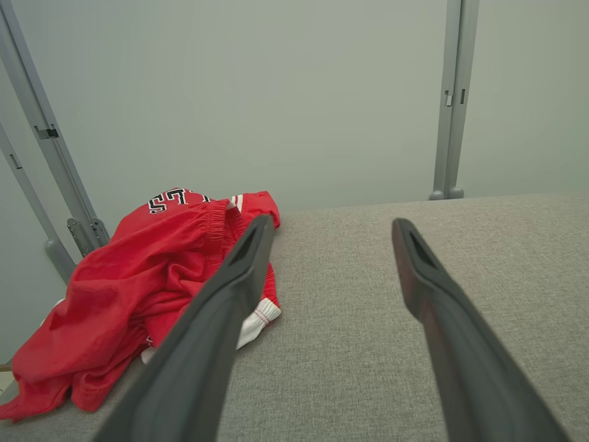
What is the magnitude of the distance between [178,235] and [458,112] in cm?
67.9

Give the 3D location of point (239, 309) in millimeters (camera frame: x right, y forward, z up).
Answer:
(-14, 82, -23)

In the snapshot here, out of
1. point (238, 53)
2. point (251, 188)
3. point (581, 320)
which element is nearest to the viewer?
point (581, 320)

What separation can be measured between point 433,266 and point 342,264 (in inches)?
9.72

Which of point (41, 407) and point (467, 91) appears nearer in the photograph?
point (41, 407)

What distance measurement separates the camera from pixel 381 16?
0.57 metres

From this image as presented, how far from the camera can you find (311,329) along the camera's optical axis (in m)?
0.26

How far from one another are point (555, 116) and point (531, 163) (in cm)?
12.2

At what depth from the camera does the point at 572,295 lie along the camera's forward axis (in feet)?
0.80

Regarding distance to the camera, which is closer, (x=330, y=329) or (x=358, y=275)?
(x=330, y=329)

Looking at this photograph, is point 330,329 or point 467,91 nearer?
point 330,329

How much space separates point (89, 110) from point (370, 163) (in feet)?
2.07

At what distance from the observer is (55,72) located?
0.62 meters

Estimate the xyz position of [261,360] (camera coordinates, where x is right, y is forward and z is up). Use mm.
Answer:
(-25, 241, -110)

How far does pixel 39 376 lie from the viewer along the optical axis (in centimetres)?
22.1

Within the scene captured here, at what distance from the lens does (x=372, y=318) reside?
0.26m

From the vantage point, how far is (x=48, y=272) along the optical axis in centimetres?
71.3

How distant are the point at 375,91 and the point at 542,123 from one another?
0.42 metres

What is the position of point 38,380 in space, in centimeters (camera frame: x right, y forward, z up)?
(-18.1, 22.2, -11.3)

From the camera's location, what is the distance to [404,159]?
72.2 cm

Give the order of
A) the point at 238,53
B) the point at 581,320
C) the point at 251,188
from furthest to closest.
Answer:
the point at 251,188 > the point at 238,53 > the point at 581,320

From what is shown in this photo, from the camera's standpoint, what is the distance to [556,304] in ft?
0.78

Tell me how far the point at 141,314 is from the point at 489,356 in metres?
0.25
